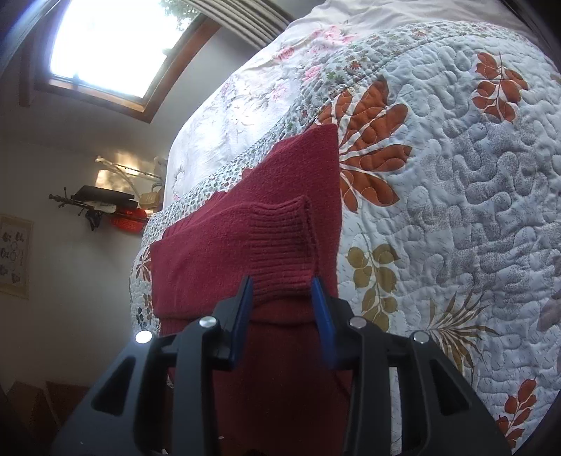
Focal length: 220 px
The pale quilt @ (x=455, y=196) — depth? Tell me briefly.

Roughly 5.8 inches from the viewpoint.

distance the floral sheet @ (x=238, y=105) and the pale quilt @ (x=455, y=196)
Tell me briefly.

My estimate is 35.0 inches.

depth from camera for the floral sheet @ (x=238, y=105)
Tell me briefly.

About 31.4 inches from the camera.

